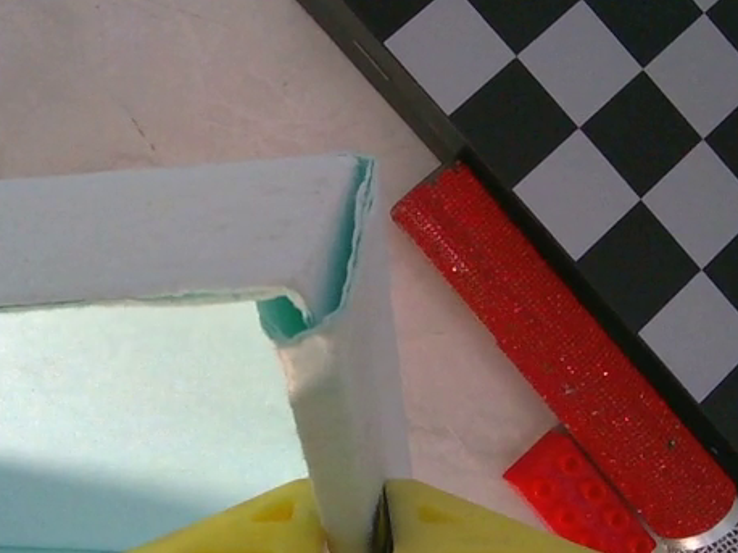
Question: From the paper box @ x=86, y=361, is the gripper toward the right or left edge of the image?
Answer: Right

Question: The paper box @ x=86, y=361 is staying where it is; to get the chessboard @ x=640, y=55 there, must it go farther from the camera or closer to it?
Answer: Closer

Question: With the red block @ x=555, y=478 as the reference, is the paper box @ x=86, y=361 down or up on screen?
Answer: Up

